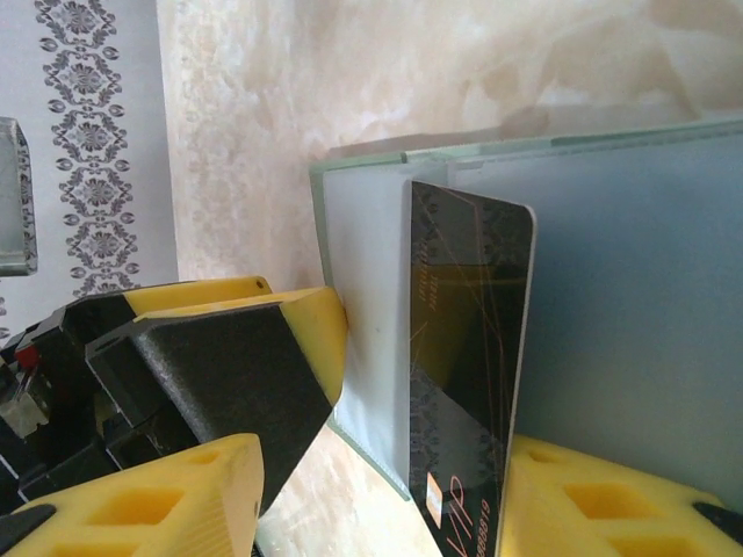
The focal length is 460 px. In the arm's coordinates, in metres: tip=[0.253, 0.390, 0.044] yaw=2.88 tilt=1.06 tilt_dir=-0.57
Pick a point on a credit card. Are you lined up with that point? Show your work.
Credit card: pixel (464, 383)
Going straight down, the gripper lands at: (434, 436)
Gap right in the image ≈ 0.010 m
Gap up in the image ≈ 0.016 m
Image right, in the arm's axes = (cos(yaw), sin(yaw)) = (cos(2.88), sin(2.88)) = (-0.966, 0.259)
Image up, in the arm's axes = (-sin(yaw), cos(yaw)) = (-0.259, -0.966)
Move = gap right × image right + gap up × image up = 0.010 × (-0.966, 0.259) + 0.016 × (-0.259, -0.966) = (-0.014, -0.013) m
Goal = tip + move = (0.253, 0.390) + (-0.014, -0.013) = (0.239, 0.377) m
Distance to move = √((-0.014)² + (-0.013)²) = 0.019 m
Lined up (within 0.02 m)? 0.019 < 0.02, so yes
